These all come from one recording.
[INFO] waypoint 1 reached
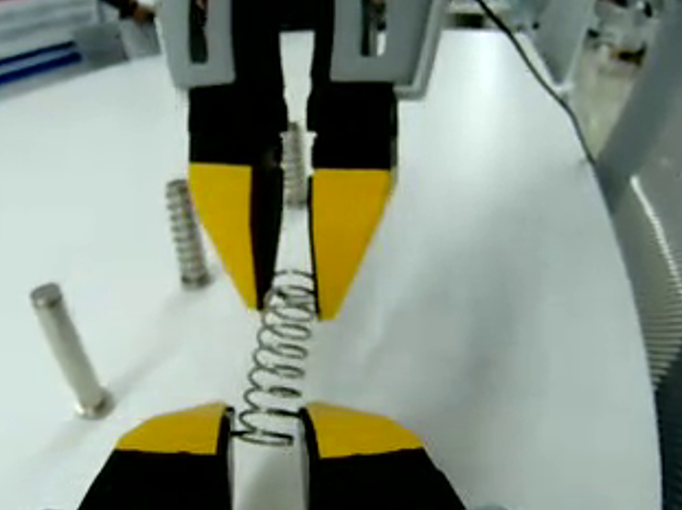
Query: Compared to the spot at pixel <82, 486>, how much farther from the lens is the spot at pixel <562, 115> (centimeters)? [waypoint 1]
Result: 37.8
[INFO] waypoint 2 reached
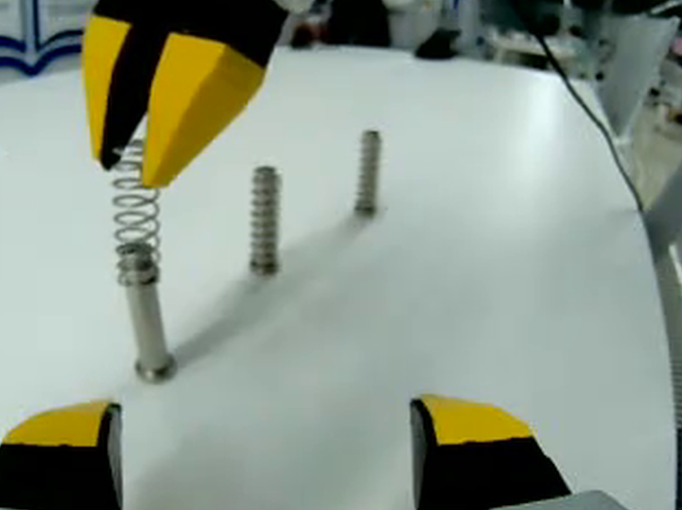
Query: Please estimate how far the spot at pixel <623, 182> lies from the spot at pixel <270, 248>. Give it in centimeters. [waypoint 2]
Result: 41.4
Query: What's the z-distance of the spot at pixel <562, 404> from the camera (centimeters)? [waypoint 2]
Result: 17.9
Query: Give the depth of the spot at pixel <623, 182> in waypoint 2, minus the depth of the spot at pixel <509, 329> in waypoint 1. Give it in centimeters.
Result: 24.0
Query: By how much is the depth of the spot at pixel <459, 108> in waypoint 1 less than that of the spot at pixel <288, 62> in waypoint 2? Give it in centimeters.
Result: 53.3
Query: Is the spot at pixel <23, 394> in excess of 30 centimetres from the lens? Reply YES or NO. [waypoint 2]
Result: NO
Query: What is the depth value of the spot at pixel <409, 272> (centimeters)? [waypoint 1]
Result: 24.8
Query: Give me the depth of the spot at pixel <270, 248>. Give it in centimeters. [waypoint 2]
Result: 24.1
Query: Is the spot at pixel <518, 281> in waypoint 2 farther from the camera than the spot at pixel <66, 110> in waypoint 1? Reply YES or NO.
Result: NO
